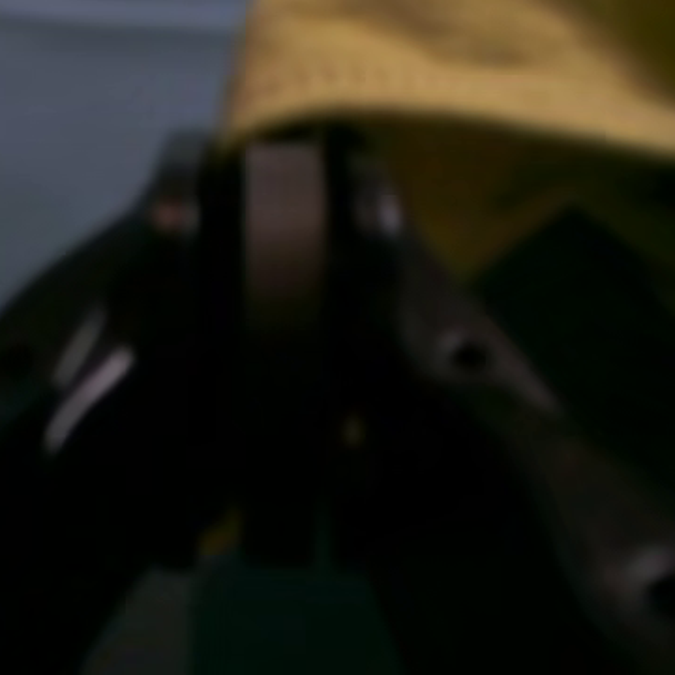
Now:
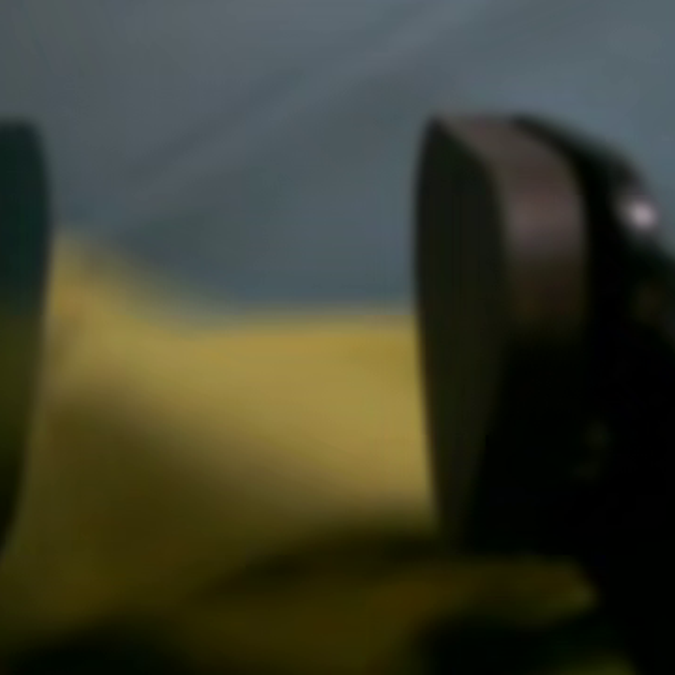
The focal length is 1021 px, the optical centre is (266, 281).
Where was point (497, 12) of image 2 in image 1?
out of view
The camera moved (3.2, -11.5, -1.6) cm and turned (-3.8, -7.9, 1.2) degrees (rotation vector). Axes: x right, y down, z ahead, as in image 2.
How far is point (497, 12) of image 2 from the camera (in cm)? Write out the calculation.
In image 1: out of view, so can't triangulate
Depth ≈ 30.6 cm
